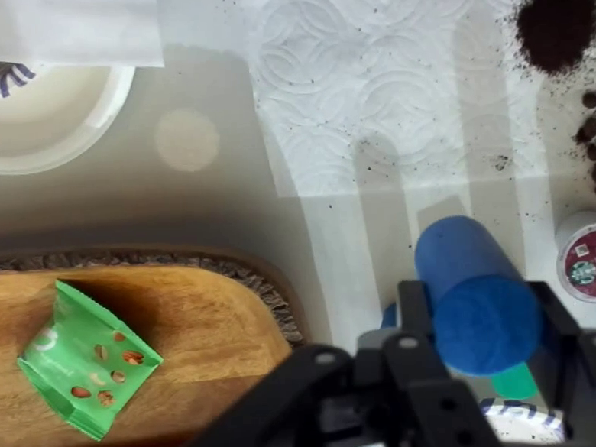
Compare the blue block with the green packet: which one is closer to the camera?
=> blue block
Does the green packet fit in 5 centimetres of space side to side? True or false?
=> false
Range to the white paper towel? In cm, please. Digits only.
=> 34.0
